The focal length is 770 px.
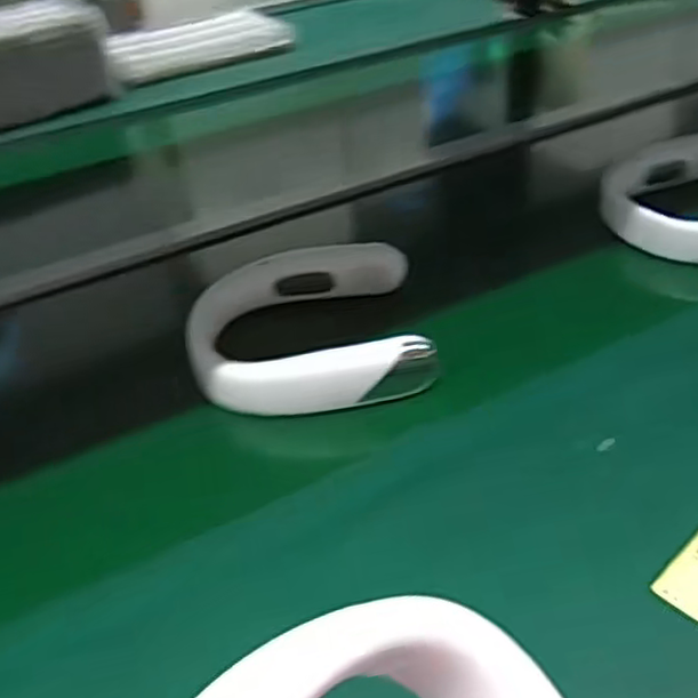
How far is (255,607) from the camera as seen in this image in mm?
556

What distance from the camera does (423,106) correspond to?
6.300 ft

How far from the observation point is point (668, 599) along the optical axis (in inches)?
18.06

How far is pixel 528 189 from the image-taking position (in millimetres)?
1827

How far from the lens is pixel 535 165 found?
1.80 metres

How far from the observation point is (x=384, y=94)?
185.8cm

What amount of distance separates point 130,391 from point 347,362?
1.39 metres

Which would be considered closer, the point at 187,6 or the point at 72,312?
the point at 187,6

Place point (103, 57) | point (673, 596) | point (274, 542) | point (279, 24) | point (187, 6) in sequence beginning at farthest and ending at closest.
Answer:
1. point (187, 6)
2. point (279, 24)
3. point (103, 57)
4. point (274, 542)
5. point (673, 596)

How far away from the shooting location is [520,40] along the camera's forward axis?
5.238 ft

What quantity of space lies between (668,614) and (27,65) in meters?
1.18

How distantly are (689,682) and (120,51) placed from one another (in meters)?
1.29

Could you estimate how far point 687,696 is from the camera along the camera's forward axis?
0.42 metres

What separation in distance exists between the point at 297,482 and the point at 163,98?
97.1 cm

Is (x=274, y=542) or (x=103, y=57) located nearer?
(x=274, y=542)

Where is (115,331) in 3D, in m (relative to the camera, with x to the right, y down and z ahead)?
(-0.558, -0.041, 1.839)

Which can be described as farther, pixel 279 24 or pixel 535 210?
pixel 535 210

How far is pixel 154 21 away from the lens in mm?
1554

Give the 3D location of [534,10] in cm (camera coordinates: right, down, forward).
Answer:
(35.7, -65.3, 148.4)

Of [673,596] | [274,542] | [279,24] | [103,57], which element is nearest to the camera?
[673,596]

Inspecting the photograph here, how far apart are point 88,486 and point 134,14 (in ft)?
4.14

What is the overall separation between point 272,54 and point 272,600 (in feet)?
3.64

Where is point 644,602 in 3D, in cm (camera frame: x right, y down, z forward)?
(17.8, 15.3, 46.1)
